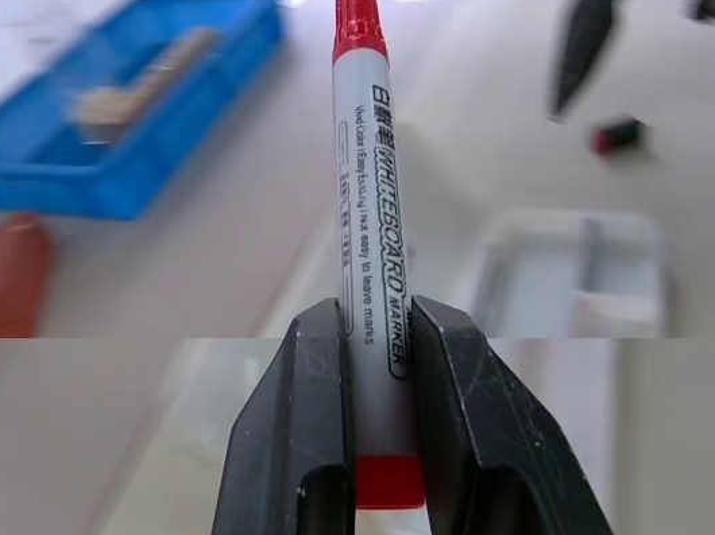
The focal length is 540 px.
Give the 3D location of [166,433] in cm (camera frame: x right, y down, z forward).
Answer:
(-10.7, 9.3, 29.0)

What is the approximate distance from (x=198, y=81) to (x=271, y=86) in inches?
3.50

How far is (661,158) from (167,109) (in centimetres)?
37.8

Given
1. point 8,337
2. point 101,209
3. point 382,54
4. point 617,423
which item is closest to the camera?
point 382,54

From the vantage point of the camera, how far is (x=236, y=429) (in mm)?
66

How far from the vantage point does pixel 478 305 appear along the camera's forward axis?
11.41 inches

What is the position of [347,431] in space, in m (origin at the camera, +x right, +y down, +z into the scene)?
(-0.001, 0.020, 0.062)

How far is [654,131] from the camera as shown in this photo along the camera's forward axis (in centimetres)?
36.8

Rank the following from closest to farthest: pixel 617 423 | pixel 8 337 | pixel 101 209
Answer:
pixel 617 423
pixel 8 337
pixel 101 209

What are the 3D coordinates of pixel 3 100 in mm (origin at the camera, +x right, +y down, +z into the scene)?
(-364, -173, 533)

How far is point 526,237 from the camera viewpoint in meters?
0.321

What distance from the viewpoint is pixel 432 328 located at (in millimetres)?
81

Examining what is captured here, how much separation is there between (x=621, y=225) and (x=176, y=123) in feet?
1.187

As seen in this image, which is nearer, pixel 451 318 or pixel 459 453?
pixel 459 453

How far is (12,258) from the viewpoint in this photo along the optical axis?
37.1cm

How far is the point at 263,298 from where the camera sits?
1.129 ft

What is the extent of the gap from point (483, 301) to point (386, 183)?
19.7cm

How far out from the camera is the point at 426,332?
8.3cm

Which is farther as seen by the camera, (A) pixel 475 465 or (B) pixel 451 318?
(B) pixel 451 318

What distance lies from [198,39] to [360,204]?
574mm

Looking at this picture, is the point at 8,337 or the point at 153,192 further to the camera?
the point at 153,192

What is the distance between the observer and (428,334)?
8.2 centimetres
